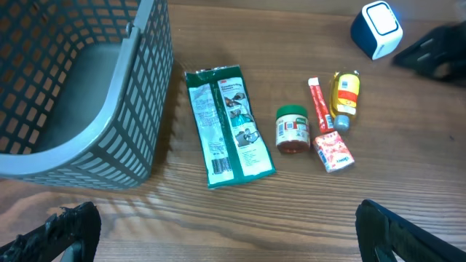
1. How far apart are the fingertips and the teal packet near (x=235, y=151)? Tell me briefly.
Straight-line range from the fingertips to the teal packet near (x=235, y=151): 39.3 centimeters.
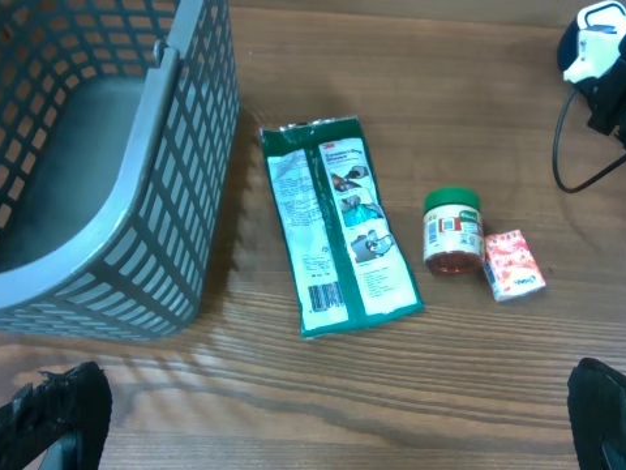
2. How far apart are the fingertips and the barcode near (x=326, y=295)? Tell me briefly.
Straight-line range from the fingertips to the barcode near (x=326, y=295): 38.0 centimeters.
